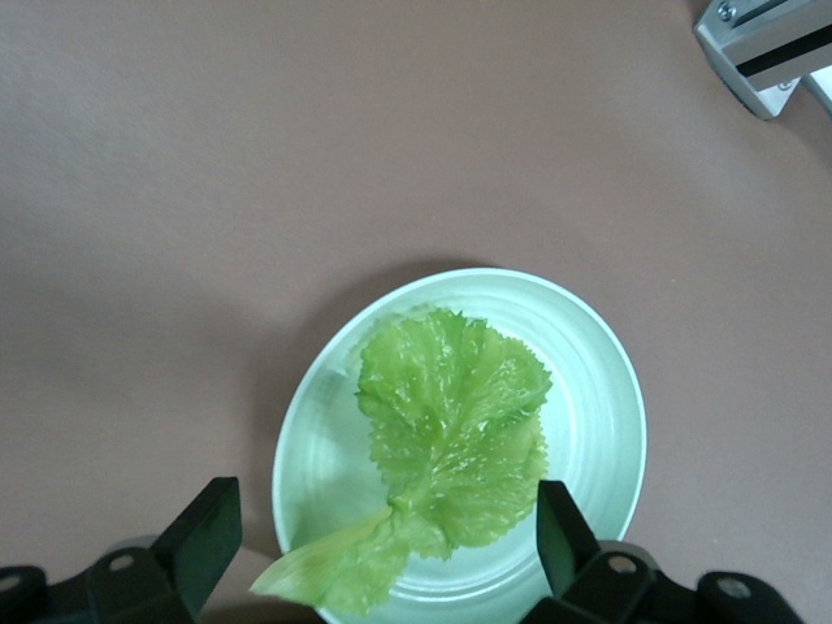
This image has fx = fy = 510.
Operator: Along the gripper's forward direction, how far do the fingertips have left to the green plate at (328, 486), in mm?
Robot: 79
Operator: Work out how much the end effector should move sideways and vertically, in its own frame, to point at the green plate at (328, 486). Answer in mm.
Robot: 35 left, then 27 down
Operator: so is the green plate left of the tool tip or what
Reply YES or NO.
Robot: YES
